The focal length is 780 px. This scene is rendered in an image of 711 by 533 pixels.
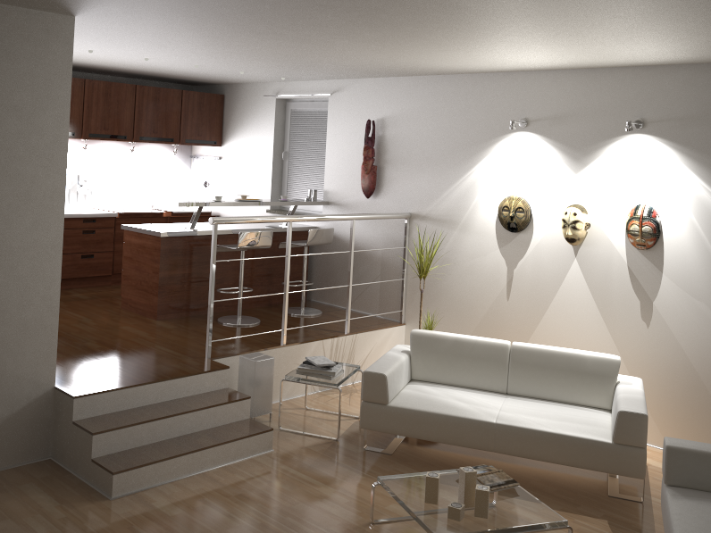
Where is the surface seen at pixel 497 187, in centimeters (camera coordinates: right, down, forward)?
(123, -68, 679)

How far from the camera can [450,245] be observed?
7.17m

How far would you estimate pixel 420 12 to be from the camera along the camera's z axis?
4066 millimetres

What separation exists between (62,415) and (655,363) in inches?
163

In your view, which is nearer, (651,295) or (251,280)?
(651,295)

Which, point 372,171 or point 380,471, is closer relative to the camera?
point 380,471

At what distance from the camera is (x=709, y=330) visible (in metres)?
5.73

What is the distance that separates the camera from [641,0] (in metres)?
3.56

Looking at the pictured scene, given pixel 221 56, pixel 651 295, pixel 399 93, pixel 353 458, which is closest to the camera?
pixel 353 458

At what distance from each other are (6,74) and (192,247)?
9.73 feet

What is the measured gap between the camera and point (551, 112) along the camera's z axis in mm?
6379

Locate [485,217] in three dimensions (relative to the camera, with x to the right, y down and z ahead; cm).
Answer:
(113, -44, 690)

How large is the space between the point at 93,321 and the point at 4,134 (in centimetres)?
265

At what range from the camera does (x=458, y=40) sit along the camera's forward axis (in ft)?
16.4

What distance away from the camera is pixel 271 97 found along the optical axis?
8688 mm

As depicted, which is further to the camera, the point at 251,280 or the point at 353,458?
the point at 251,280

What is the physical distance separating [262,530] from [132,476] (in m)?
0.86

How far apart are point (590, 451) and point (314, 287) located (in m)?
3.96

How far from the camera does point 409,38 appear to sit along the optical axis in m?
5.01

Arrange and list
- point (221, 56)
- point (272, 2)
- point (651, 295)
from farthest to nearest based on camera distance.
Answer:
point (221, 56)
point (651, 295)
point (272, 2)

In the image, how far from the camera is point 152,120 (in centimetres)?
858

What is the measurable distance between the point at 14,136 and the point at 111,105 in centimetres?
379

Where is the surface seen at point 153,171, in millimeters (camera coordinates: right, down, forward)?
(-2477, -1150, 9417)
